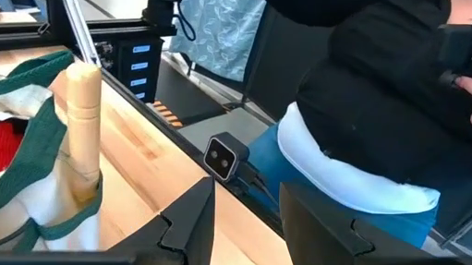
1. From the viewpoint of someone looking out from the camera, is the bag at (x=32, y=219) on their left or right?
Left
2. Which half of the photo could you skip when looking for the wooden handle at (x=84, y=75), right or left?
Right
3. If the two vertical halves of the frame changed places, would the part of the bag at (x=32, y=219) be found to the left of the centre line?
No
